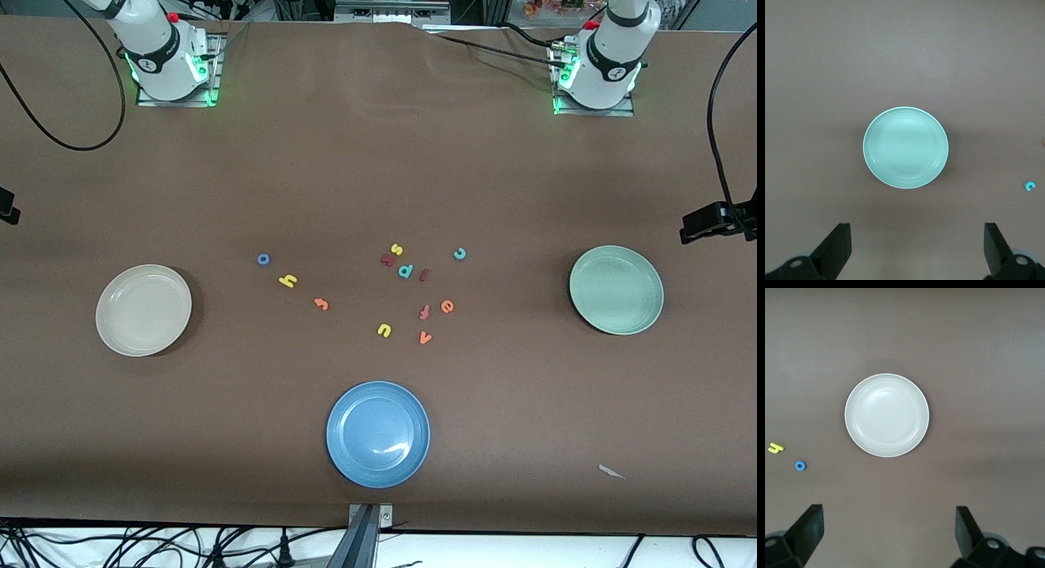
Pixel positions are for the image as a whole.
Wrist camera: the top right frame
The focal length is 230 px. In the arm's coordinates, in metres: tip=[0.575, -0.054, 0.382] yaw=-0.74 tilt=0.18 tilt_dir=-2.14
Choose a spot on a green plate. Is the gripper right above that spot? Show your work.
Green plate: pixel (905, 146)
Where the gripper would land: (922, 126)
Gap right in the picture ≈ -0.043 m
Gap up in the picture ≈ -0.048 m
Picture right, in the arm's axes = (cos(yaw), sin(yaw)) = (cos(-0.74), sin(-0.74)) = (0.738, -0.674)
Picture up, in the arm's axes = (-sin(yaw), cos(yaw)) = (0.674, 0.738)
Move = gap right × picture right + gap up × picture up = -0.043 × (0.738, -0.674) + (-0.048) × (0.674, 0.738) = (-0.064, -0.006) m
Target = tip + move = (0.575, -0.054) + (-0.064, -0.006) = (0.511, -0.060) m
Length of the move = √((-0.064)² + (-0.006)²) = 0.064 m
Lined up (within 0.02 m)? 0.064 ≥ 0.02, so no
